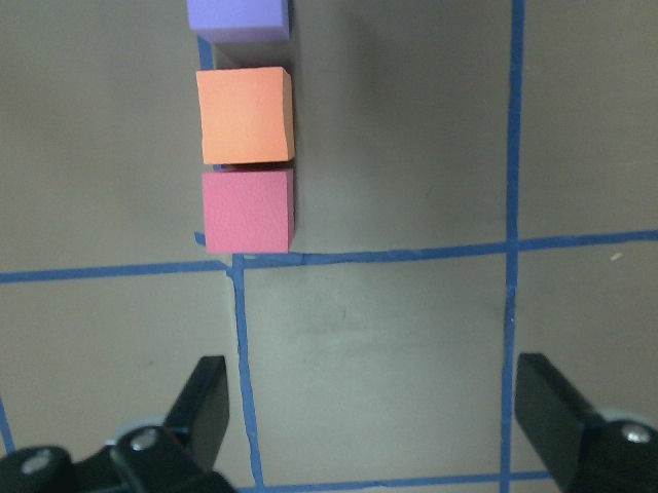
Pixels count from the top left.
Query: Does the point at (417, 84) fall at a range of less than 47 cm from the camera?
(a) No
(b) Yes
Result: b
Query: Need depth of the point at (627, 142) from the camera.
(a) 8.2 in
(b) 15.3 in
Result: b
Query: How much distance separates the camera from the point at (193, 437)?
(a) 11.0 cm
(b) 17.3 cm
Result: a
